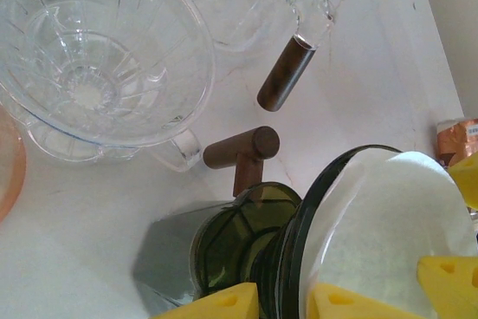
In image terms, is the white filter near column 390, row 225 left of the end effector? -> nope
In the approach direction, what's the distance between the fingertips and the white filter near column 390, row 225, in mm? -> 37 mm
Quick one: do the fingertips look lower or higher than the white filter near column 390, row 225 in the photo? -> lower
